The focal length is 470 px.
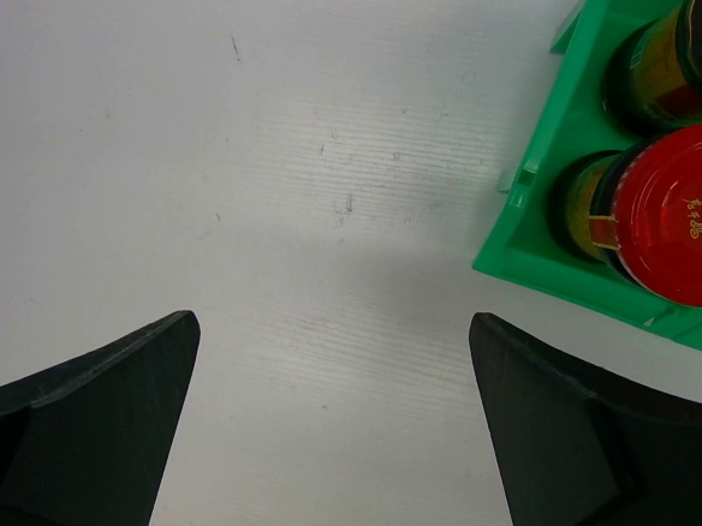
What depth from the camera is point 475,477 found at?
1.079 feet

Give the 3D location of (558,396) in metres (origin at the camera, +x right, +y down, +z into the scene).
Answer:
(0.040, 0.026, 0.089)

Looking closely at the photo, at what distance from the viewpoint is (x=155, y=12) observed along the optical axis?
32.8cm

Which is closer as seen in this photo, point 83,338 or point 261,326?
point 261,326

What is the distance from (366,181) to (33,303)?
0.288 meters

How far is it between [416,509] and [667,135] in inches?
11.57

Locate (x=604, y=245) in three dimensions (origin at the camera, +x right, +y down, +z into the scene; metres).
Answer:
(0.099, -0.007, 0.183)

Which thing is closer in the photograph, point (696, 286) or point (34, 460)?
point (34, 460)

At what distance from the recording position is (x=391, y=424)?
335 mm

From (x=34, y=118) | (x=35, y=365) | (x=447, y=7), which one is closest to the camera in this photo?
(x=447, y=7)

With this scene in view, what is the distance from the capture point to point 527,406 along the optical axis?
104 millimetres

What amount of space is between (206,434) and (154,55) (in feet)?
0.931

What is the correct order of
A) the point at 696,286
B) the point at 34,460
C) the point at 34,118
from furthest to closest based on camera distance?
1. the point at 34,118
2. the point at 696,286
3. the point at 34,460

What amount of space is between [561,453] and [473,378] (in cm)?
24.1

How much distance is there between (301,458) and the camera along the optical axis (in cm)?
35.1

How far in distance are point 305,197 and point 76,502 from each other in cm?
25.9

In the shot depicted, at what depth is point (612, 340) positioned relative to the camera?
0.989ft

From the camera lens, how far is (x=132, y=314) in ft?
1.183

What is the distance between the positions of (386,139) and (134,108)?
18.6cm

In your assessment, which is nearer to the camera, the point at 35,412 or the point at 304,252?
the point at 35,412

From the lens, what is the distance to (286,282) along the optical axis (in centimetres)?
33.6

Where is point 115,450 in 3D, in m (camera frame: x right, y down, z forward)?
(-0.049, 0.040, 0.097)

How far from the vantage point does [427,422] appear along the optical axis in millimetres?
330
